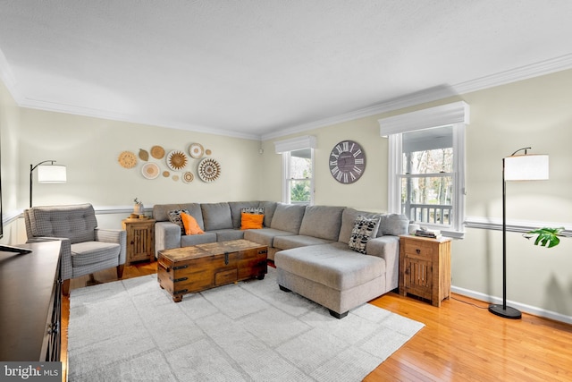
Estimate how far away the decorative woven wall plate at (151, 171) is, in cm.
463.7
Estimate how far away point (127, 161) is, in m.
4.430
